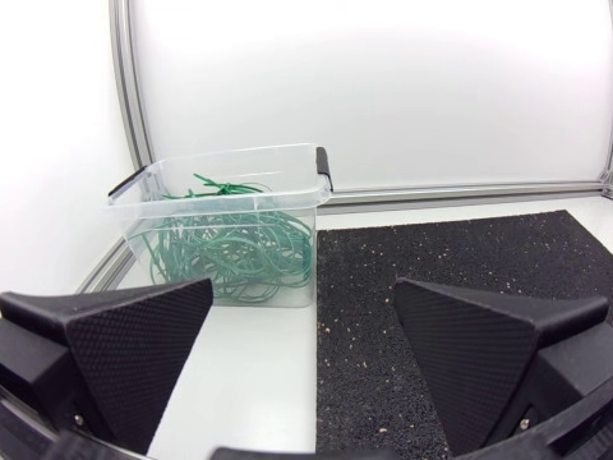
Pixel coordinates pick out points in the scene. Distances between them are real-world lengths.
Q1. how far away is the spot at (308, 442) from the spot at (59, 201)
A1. About 18.5 inches.

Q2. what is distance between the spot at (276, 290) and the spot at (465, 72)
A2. About 22.0 inches.

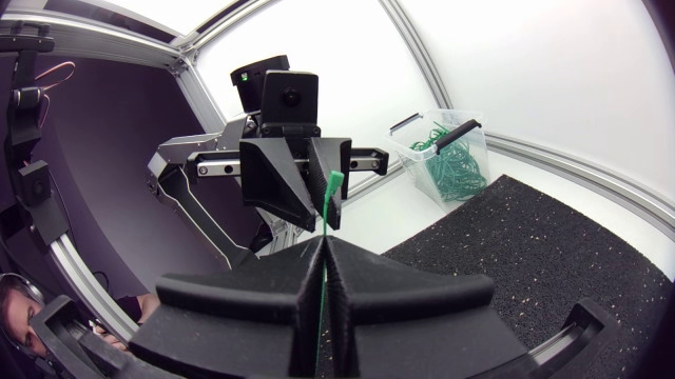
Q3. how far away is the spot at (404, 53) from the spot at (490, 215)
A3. About 24.3 inches.

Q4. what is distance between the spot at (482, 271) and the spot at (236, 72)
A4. About 17.4 inches.

